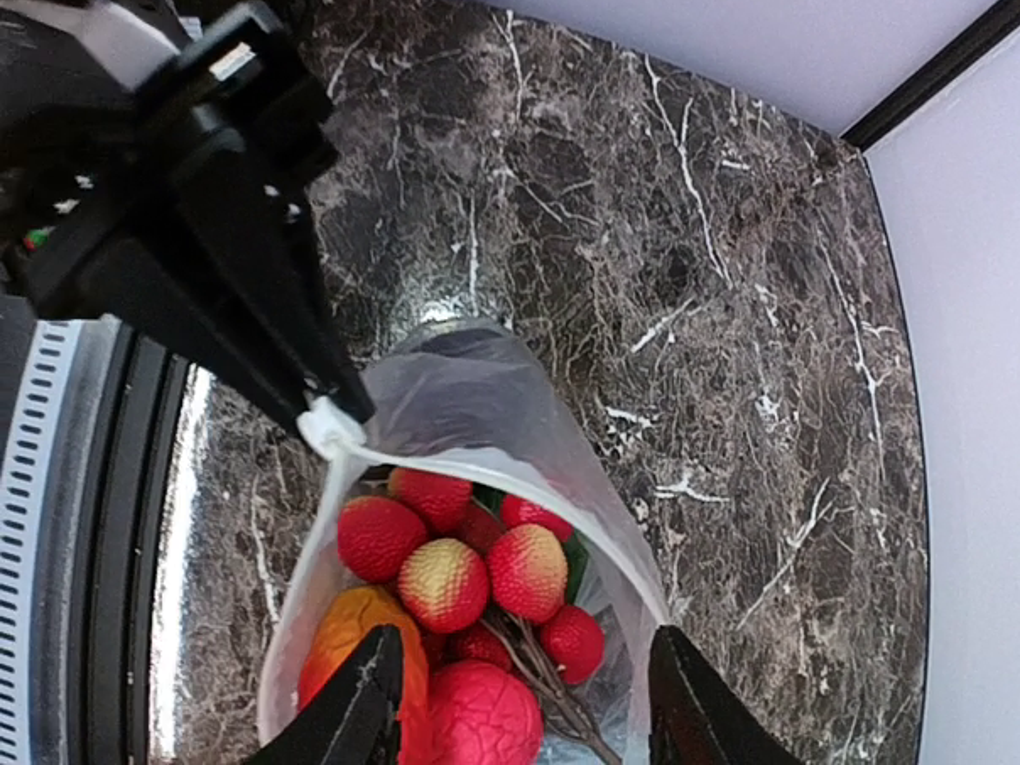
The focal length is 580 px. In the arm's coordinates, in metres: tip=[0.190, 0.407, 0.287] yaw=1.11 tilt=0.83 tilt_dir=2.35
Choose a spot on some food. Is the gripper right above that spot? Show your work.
Food: at (443, 580)
Going straight down, the gripper lands at: (424, 601)
Offset right in the image ≈ 0.007 m
Offset up in the image ≈ 0.008 m
Image right, in the arm's axes = (cos(yaw), sin(yaw)) = (cos(1.11), sin(1.11)) = (0.445, 0.896)
Image up, in the arm's axes = (-sin(yaw), cos(yaw)) = (-0.896, 0.445)
Move = offset right × image right + offset up × image up = 0.007 × (0.445, 0.896) + 0.008 × (-0.896, 0.445) = (-0.004, 0.010) m
New position = tip + move = (0.190, 0.407) + (-0.004, 0.010) = (0.186, 0.417) m
Distance to move = √((-0.004)² + 0.010²) = 0.011 m
Lined up (within 0.02 m)? 0.011 < 0.02, so yes
